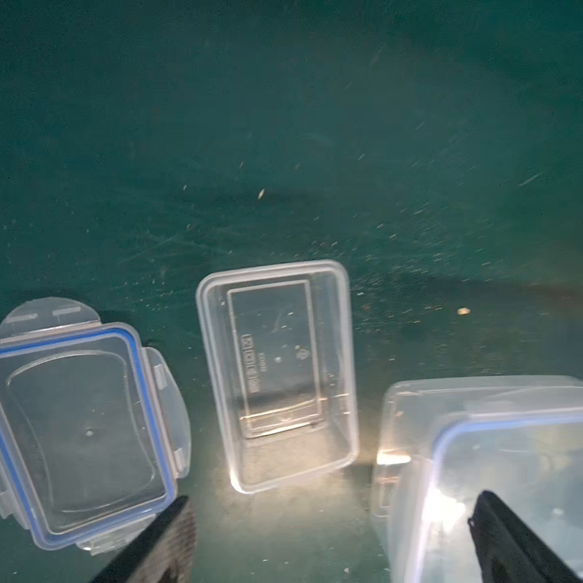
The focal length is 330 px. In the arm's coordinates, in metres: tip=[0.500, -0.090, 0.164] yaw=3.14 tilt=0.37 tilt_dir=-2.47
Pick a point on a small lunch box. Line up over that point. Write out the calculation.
Small lunch box: pixel (277, 373)
Going straight down, the gripper lands at: (274, 342)
Offset right in the image ≈ 0.001 m
Offset up in the image ≈ -0.022 m
Image right, in the arm's axes = (cos(yaw), sin(yaw)) = (cos(3.14), sin(3.14)) = (-1.000, 0.002)
Image up, in the arm's axes = (-sin(yaw), cos(yaw)) = (-0.002, -1.000)
Move = offset right × image right + offset up × image up = 0.001 × (-1.000, 0.002) + (-0.022) × (-0.002, -1.000) = (-0.001, 0.022) m
Goal = tip + move = (0.500, -0.090) + (-0.001, 0.022) = (0.499, -0.068) m
Distance to move = √((-0.001)² + 0.022²) = 0.022 m
Lined up to begin with (within 0.02 m)? 0.022 ≥ 0.02, so no
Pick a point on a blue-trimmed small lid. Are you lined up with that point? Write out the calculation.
Blue-trimmed small lid: pixel (70, 434)
Going straight down, the gripper lands at: (274, 342)
Offset right in the image ≈ -0.131 m
Offset up in the image ≈ -0.044 m
Image right, in the arm's axes = (cos(yaw), sin(yaw)) = (cos(3.14), sin(3.14)) = (-1.000, 0.002)
Image up, in the arm's axes = (-sin(yaw), cos(yaw)) = (-0.002, -1.000)
Move = offset right × image right + offset up × image up = -0.131 × (-1.000, 0.002) + (-0.044) × (-0.002, -1.000) = (0.131, 0.044) m
Goal = tip + move = (0.500, -0.090) + (0.131, 0.044) = (0.631, -0.046) m
Distance to move = √(0.131² + 0.044²) = 0.138 m
Lined up (within 0.02 m)? 0.138 ≥ 0.02, so no
